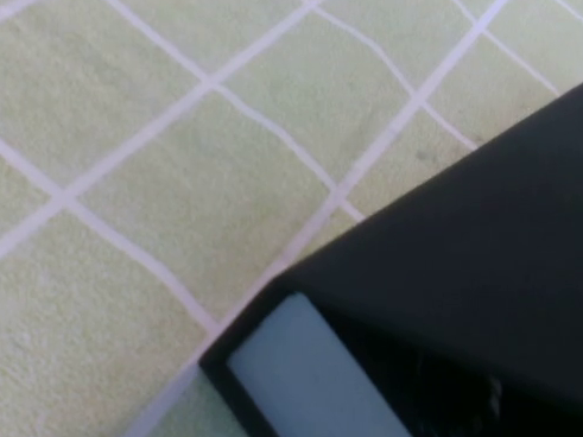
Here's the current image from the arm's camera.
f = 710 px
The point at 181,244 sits 138 mm from the camera.
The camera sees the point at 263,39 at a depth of 178 mm.
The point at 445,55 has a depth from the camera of 207 mm.
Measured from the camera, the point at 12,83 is 142 mm away.
